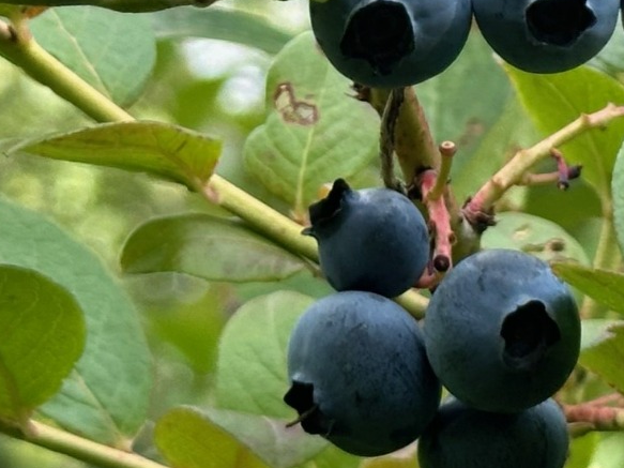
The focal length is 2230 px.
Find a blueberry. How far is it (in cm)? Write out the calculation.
Location: (360, 374)
Opposite edges: (323, 297), (397, 447)
Size in pixels = √((397 - 323)² + (447 - 297)²) = 167 px
Actual size ≈ 1.5 cm
Distance from the camera = focal length × actual size / size in pixels = 2230 × 1.5 / 167 = 20.0 cm
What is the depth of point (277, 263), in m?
0.224
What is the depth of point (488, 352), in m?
0.194
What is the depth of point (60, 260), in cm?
24.4
